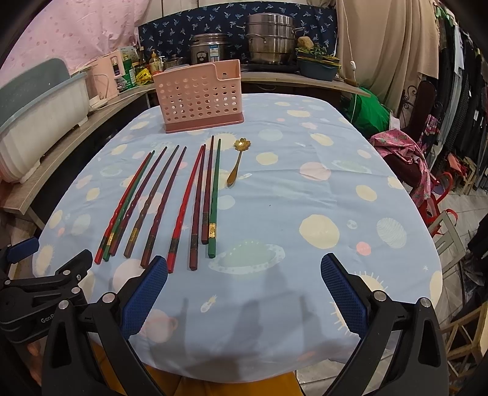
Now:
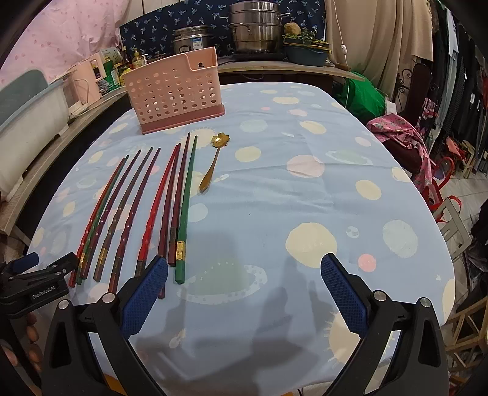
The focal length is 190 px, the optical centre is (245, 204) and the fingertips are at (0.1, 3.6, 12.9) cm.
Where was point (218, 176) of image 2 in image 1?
[242, 175]
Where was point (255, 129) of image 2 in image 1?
[272, 138]
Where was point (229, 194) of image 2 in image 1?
[252, 189]
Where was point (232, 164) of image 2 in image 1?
[254, 165]
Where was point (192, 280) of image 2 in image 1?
[222, 255]
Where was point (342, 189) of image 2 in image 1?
[344, 191]
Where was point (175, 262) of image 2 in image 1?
[208, 240]
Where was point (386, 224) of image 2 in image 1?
[380, 220]
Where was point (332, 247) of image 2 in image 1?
[336, 235]
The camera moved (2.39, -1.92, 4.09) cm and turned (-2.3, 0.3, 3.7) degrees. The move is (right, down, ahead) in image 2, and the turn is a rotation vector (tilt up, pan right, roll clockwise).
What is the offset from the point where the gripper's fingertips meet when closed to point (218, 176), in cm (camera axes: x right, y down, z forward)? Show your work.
In image 1: (242, 175)
Lens distortion: small
Without the rotation = (242, 175) rotated by (2.3, -0.3, -3.7) degrees = (239, 167)
Parallax in x = 239 - 218 = 21 px
Pixels from centre = 239 - 245 = -6 px
Depth = (focal length × move right - pixels from centre × move ahead) / parallax = (190 × 2.39 - (-6) × 4.09) / 21 = (454.1 - (-24.54)) / 21 = 478.64 / 21 = 22.8 cm
Right of the camera = (x - centre x) × depth / focal length = (218 - 245) × 22.8 / 190 = -3.2 cm
Down from the camera = (y - centre y) × depth / focal length = (176 - 204) × 22.8 / 190 = -3.4 cm
Offset = (right, down, depth) - fingertips = (-3.2, -3.4, 22.8) - (0.1, 3.6, 12.9) = (-3.3, -7.0, 9.9) cm
Between the fingers? no
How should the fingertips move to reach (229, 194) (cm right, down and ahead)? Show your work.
In image 1: (252, 189)
Lens distortion: small
Without the rotation = (252, 189) rotated by (2.3, -0.3, -3.7) degrees = (250, 181)
Parallax in x = 250 - 229 = 21 px
Pixels from centre = 250 - 245 = 5 px
Depth = (focal length × move right - pixels from centre × move ahead) / parallax = (190 × 2.39 - 5 × 4.09) / 21 = (454.1 - 20.45) / 21 = 433.65 / 21 = 20.6 cm
Right of the camera = (x - centre x) × depth / focal length = (229 - 245) × 20.6 / 190 = -1.7 cm
Down from the camera = (y - centre y) × depth / focal length = (194 - 204) × 20.6 / 190 = -1.1 cm
Offset = (right, down, depth) - fingertips = (-1.7, -1.1, 20.6) - (0.1, 3.6, 12.9) = (-1.8, -4.7, 7.7) cm
Between the fingers? no
